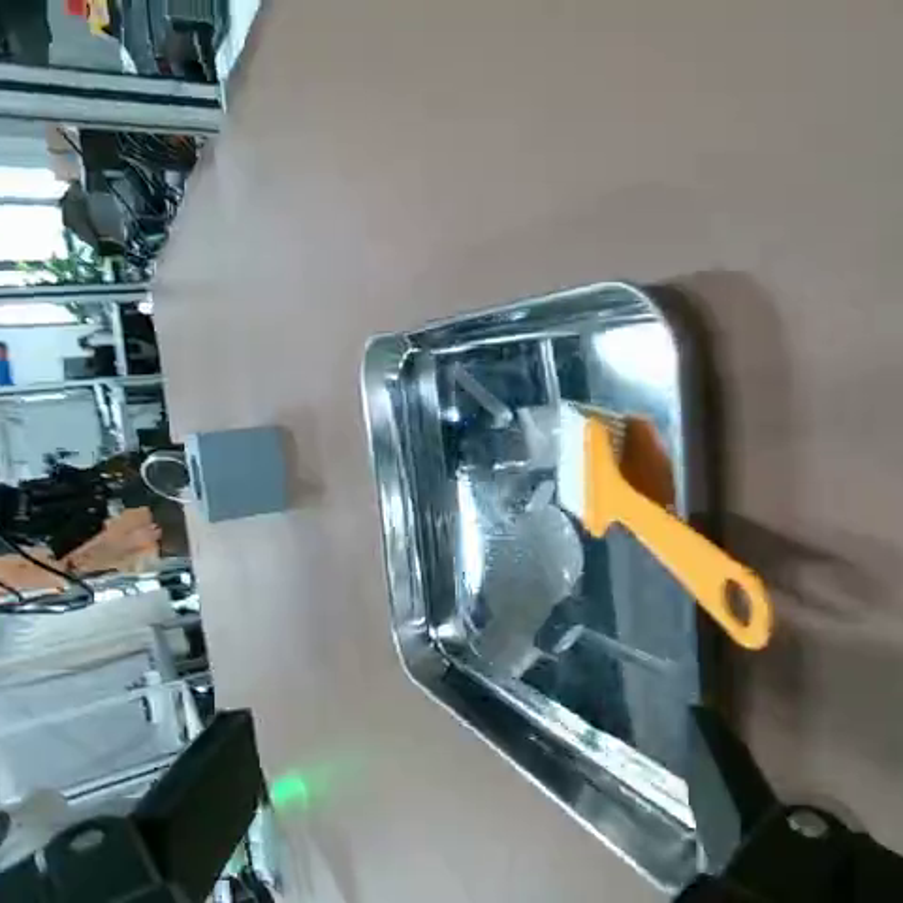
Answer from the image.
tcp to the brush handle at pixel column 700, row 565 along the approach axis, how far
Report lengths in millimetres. Moving straight along its axis, the tool tip reaches the level of the brush handle at pixel column 700, row 565 after 41 millimetres.
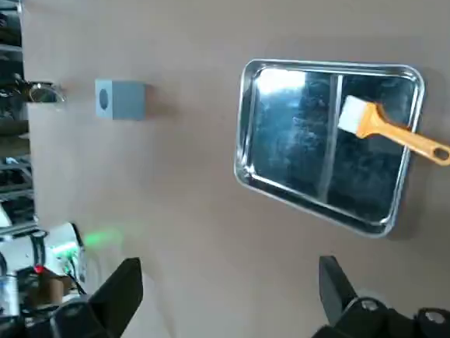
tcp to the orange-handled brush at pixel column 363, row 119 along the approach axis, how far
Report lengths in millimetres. Moving straight along its axis, the tool tip reaches the level of the orange-handled brush at pixel column 363, row 119 after 228 millimetres.
